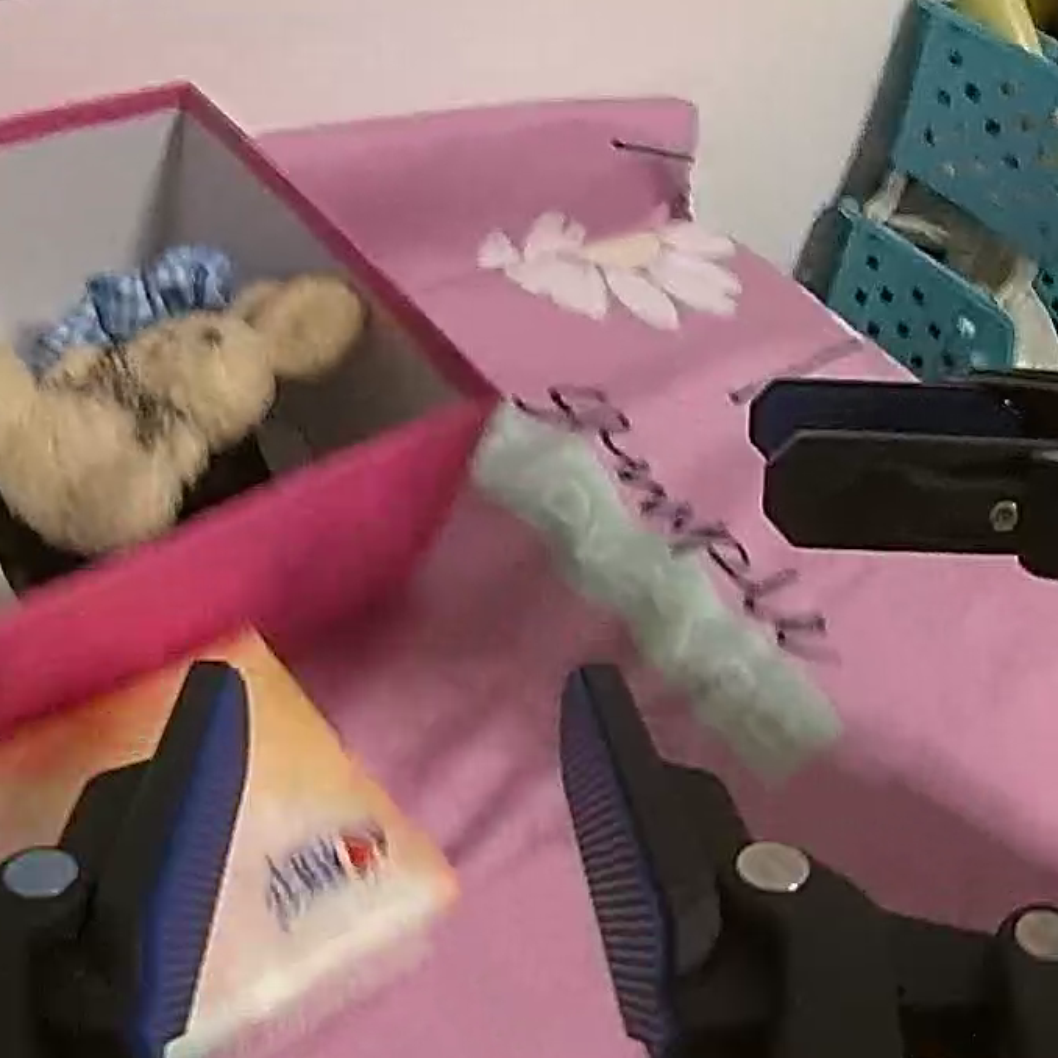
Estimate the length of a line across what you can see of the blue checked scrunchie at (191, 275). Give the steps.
Physical span ~ 6.6 cm
Edge pixels: (43, 331), (231, 266)
Span in pixels = sqrt((231 - 43)**2 + (331 - 266)**2) = 199 px
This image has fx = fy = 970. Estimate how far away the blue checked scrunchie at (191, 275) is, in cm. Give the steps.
Depth = focal length * physical span / span in pixels = 970 * 6.6 / 199 = 32.2 cm
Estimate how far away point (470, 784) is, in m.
0.27
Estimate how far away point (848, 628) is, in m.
0.35
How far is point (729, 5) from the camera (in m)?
0.56
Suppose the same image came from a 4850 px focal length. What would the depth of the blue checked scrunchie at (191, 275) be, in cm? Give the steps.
Depth = focal length * physical span / span in pixels = 4850 * 6.6 / 199 = 160.9 cm
